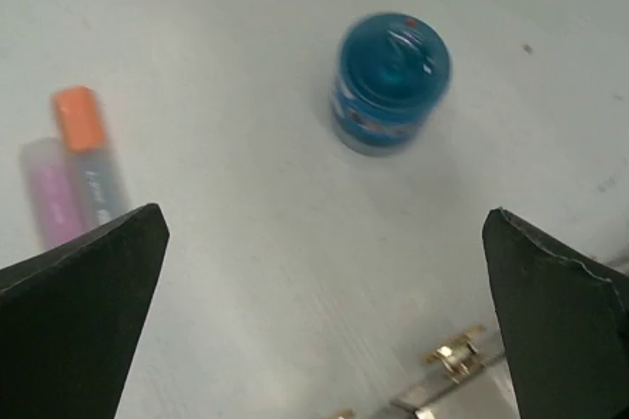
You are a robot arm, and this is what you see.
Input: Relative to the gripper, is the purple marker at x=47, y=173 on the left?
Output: yes
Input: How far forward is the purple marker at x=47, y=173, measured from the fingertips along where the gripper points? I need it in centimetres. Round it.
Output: 12 centimetres
